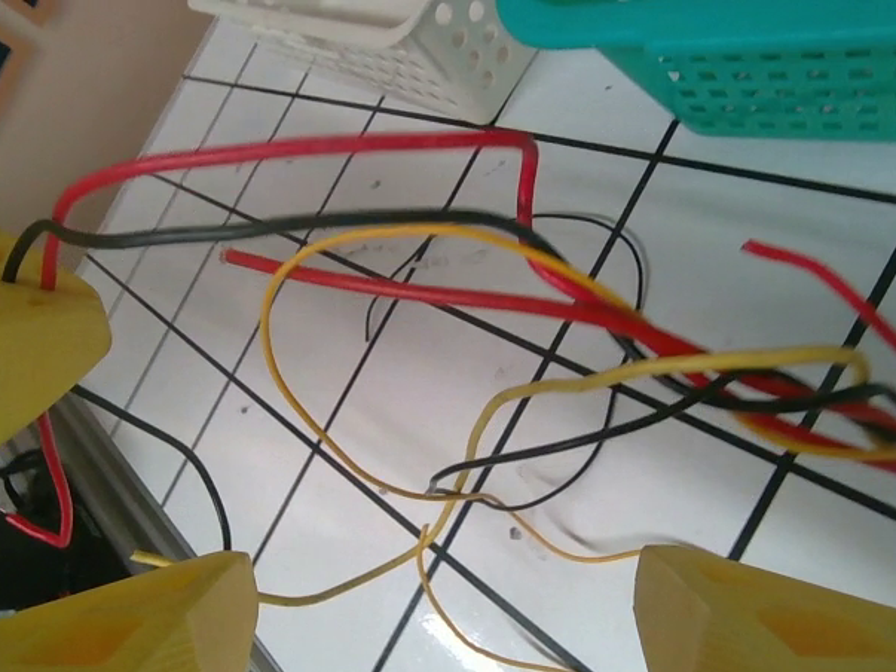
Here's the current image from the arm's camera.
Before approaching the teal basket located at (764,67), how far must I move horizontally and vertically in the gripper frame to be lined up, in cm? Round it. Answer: 10 centimetres right / 7 centimetres up.
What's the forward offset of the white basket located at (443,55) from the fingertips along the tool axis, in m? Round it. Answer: Approximately 0.24 metres.
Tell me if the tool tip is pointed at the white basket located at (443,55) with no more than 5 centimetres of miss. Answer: No.
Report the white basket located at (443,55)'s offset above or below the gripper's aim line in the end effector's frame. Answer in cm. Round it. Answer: 8 centimetres up.
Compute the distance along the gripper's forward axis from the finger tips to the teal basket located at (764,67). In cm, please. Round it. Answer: Approximately 13 centimetres.
